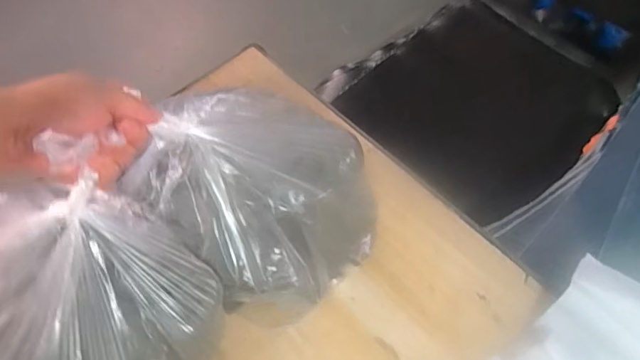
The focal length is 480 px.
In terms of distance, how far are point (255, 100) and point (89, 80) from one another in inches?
6.51

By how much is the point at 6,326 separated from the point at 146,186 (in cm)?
17.0

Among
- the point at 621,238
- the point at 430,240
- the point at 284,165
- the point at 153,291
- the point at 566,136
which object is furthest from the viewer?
the point at 566,136

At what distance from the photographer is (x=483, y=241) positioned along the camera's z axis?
0.612 meters

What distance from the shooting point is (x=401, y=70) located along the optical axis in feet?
4.995

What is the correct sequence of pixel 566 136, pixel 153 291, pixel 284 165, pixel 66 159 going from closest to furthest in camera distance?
pixel 66 159
pixel 153 291
pixel 284 165
pixel 566 136

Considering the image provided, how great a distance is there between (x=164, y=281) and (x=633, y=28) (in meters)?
2.106

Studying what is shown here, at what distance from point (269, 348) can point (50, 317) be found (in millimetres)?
237

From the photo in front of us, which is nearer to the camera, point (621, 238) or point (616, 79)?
point (621, 238)

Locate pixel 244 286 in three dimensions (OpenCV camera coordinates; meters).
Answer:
(-0.074, 0.104, 0.472)

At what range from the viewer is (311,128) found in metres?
0.493

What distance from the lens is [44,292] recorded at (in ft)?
1.247

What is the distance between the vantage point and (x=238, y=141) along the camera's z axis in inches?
17.92

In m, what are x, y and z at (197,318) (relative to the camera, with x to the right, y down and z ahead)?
(-0.110, 0.124, 0.430)

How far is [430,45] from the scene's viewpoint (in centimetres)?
153.0

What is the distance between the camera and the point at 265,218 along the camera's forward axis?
460 millimetres

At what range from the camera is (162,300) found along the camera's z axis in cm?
42.2

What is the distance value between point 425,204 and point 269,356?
0.265m

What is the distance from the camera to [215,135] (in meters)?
0.445

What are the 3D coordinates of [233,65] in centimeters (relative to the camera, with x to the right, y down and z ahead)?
(-14.1, -18.7, 78.4)

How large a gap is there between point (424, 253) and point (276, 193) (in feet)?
0.751

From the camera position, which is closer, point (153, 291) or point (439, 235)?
point (153, 291)

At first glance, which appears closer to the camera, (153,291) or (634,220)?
(153,291)
